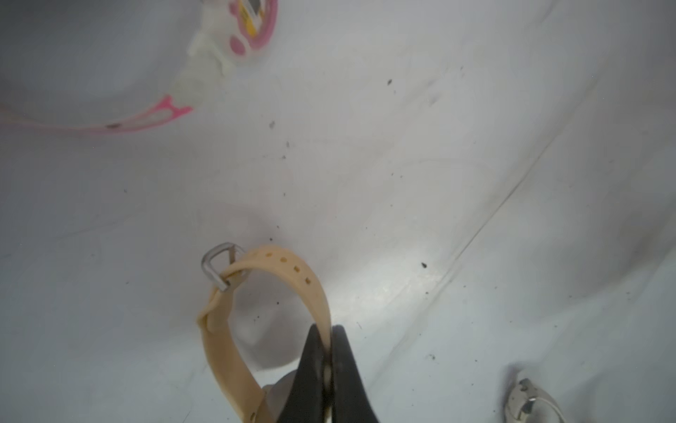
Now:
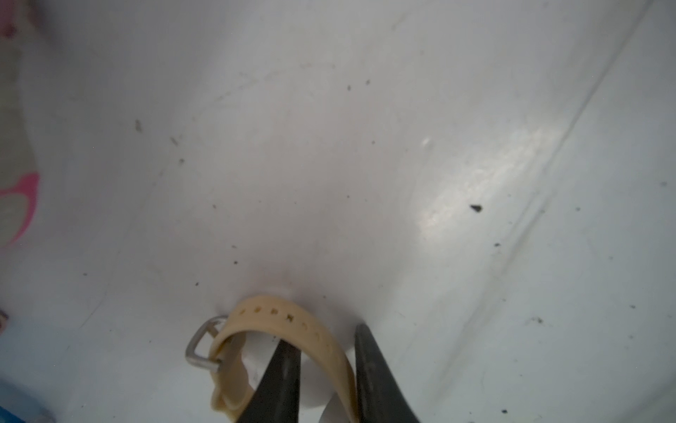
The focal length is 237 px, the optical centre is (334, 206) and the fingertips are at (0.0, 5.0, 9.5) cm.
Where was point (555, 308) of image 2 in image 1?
[443, 350]
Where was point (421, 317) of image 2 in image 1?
[370, 332]
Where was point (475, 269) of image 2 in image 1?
[411, 305]
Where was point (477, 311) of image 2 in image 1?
[403, 338]
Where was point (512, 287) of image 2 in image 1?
[426, 326]
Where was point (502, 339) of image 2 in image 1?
[410, 368]
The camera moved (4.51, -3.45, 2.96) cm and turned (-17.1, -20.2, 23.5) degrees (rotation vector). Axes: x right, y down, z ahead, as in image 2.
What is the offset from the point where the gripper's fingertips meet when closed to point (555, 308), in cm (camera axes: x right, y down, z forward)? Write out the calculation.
Same point in image 1: (443, 350)
Lens distortion: small
With the camera's turn undone = (443, 350) rotated by (17.1, 20.2, -23.5) degrees = (595, 214)
Shift in y = 214 - 308 = -94 px
Pixels from centre = 214 - 206 = 8 px
Depth = (focal length · move down - pixels from centre · move ahead) / shift = (237 · (-3.45) - 8 · 2.96) / (-94) = (-817.65 - 23.68) / (-94) = -841.33 / (-94) = 9.0 cm
Right of the camera ≈ 8.4 cm
Down from the camera ≈ 3.6 cm
From the fingertips = (right, down, depth) - fingertips = (8.4, 3.6, 9.0) - (0.0, 5.0, 9.5) = (8.4, -1.4, -0.5) cm
Would the fingertips close on that exact spot? no
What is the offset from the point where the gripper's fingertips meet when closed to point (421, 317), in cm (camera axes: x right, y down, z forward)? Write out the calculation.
Same point in image 1: (370, 332)
Lens distortion: small
With the camera's turn undone = (370, 332) rotated by (17.1, 20.2, -23.5) degrees = (492, 222)
Shift in y = 222 - 317 = -95 px
Pixels from centre = 222 - 206 = 16 px
Depth = (focal length · move down - pixels from centre · move ahead) / shift = (237 · (-3.45) - 16 · 2.96) / (-95) = (-817.65 - 47.36) / (-95) = -865.01 / (-95) = 9.1 cm
Right of the camera ≈ 3.4 cm
Down from the camera ≈ 4.0 cm
From the fingertips = (right, down, depth) - fingertips = (3.4, 4.0, 9.1) - (0.0, 5.0, 9.5) = (3.4, -1.0, -0.4) cm
Would the fingertips close on that exact spot? maybe
